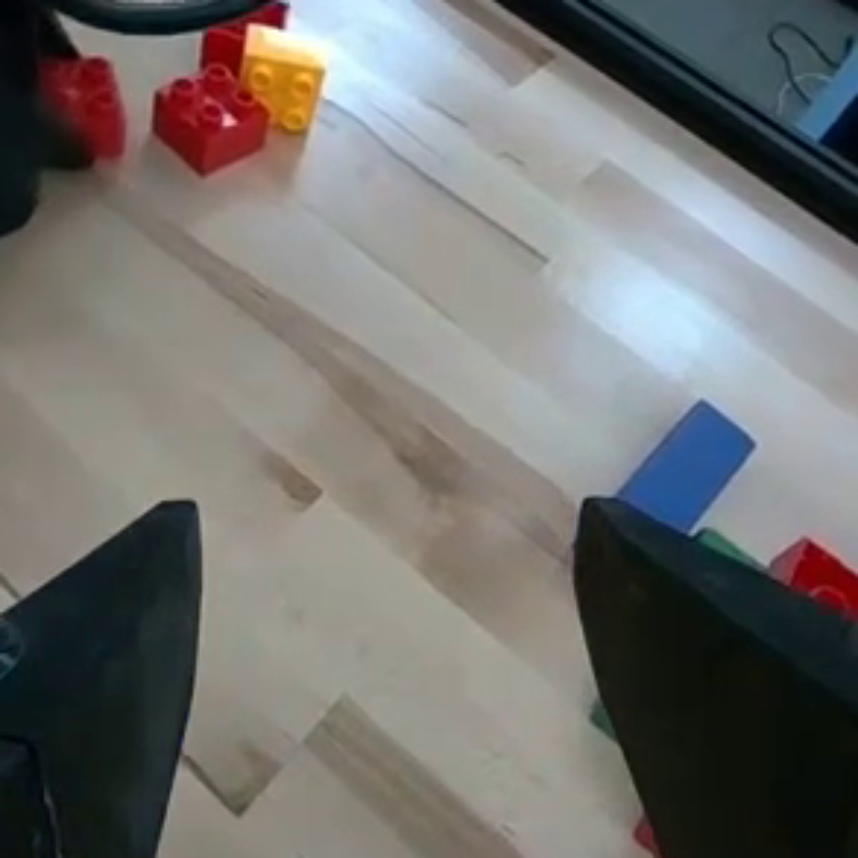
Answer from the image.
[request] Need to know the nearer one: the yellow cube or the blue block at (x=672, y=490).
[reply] the blue block
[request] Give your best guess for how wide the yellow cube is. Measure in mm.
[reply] approx. 29 millimeters
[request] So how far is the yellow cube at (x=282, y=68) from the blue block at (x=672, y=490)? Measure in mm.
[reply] approx. 208 millimeters
